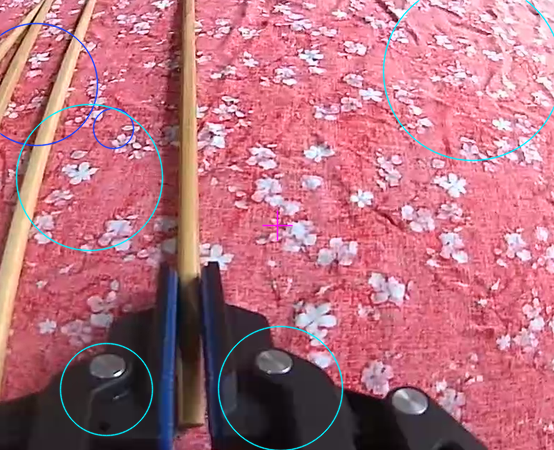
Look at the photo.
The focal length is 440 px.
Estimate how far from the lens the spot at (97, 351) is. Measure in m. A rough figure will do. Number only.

0.12

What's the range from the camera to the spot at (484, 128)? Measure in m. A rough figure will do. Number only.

0.18

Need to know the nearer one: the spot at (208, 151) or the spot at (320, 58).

spot at (208, 151)

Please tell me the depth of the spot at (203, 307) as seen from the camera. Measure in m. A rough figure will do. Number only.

0.10

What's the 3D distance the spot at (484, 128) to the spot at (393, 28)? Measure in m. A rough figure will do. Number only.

0.08

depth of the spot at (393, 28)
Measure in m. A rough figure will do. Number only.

0.22

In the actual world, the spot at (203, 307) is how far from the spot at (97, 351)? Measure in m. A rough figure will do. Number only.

0.04

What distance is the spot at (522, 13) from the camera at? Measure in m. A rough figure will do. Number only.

0.25

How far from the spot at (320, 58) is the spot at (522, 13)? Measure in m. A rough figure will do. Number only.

0.18

